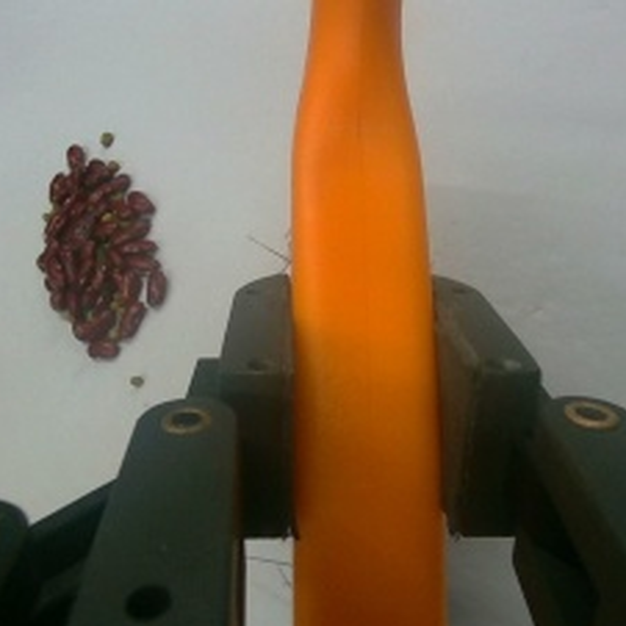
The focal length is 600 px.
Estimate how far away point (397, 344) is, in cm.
8.4
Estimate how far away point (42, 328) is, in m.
0.247
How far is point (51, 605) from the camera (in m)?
0.062
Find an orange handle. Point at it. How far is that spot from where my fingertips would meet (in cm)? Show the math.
Where the fingertips would meet: at (356, 367), depth ≈ 11.2 cm
Orange handle: at (369, 547), depth ≈ 8.2 cm
Ahead = object depth - fingertip depth = 8.2 - 11.2 = -3.0 cm
Right of the fingertips ≈ -0.1 cm
Down from the fingertips ≈ 2.3 cm
Straight-line distance = sqrt(ahead^2 + right^2 + down^2) = sqrt((-3.0)^2 + (-0.1)^2 + 2.3^2) = 3.8 cm
